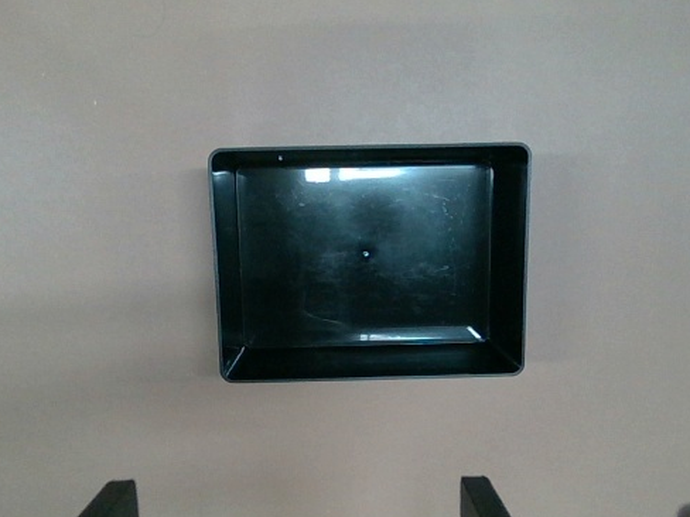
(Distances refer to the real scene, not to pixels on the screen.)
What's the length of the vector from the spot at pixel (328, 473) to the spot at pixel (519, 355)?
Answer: 0.290 meters
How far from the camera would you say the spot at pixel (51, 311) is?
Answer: 0.662 meters
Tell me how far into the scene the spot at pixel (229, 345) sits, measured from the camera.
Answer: 0.615 meters
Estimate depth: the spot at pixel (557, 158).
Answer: 0.649 meters
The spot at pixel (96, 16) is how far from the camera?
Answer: 0.626 meters
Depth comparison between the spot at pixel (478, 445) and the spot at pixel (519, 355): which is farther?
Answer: The spot at pixel (478, 445)
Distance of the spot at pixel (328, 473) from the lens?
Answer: 0.689 meters
